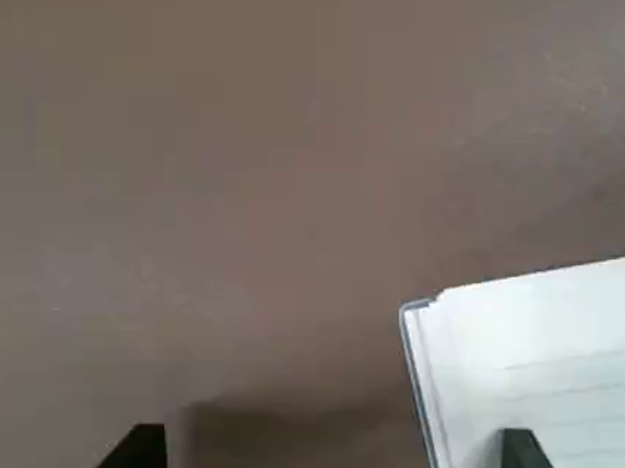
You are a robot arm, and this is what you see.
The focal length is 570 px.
depth from camera for pixel x=335, y=169
(a) 27.6 cm
(b) 15.5 cm
(b) 15.5 cm
Could you estimate how far pixel x=253, y=214 is from the camera?
(a) 28.9 cm
(b) 16.0 cm
(b) 16.0 cm
Estimate the camera's range to pixel x=591, y=257.
(a) 33.9 cm
(b) 21.8 cm
(c) 14.1 cm
(c) 14.1 cm
What distance separates pixel x=289, y=192 from the camera?
(a) 15.8 cm
(b) 33.5 cm
(a) 15.8 cm
Could you tell me how far apart pixel x=289, y=192 and pixel x=423, y=407 really are?
(a) 6.8 cm
(b) 4.0 cm
(a) 6.8 cm
Any idea how far pixel x=253, y=214 is from pixel x=591, y=257?
(a) 6.3 cm
(b) 9.1 cm
(b) 9.1 cm
